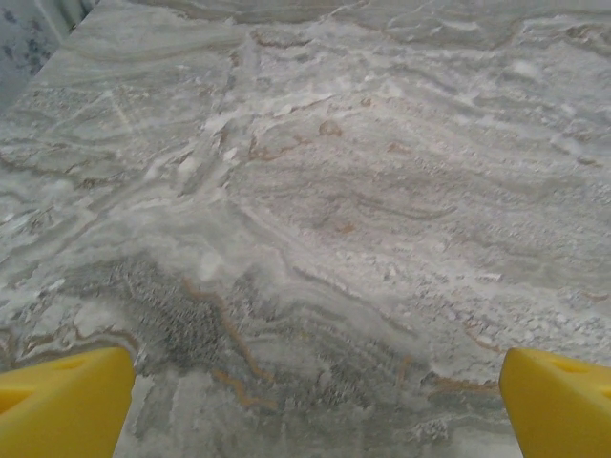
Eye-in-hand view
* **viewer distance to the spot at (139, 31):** 12.9 inches
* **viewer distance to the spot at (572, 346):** 5.5 inches
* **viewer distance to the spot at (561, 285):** 6.1 inches
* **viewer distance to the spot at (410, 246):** 6.7 inches
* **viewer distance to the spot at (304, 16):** 12.5 inches
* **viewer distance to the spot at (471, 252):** 6.6 inches
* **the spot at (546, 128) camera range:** 8.3 inches
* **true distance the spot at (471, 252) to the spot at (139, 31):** 13.1 inches
